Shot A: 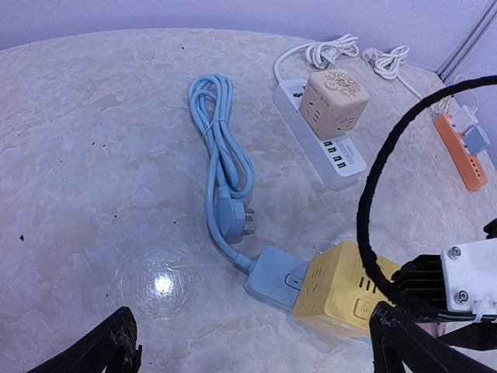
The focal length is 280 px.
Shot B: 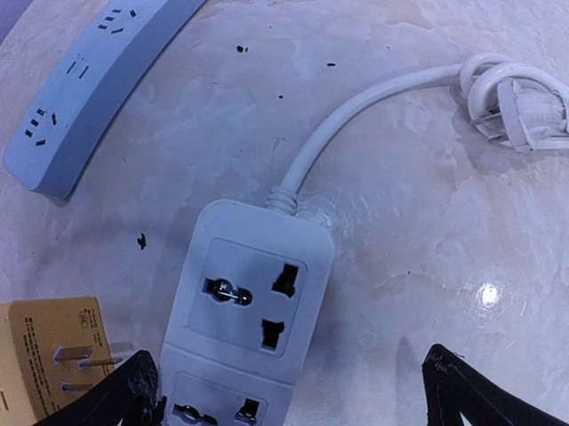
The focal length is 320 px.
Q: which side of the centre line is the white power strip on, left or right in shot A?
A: Right
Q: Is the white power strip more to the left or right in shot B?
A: Left
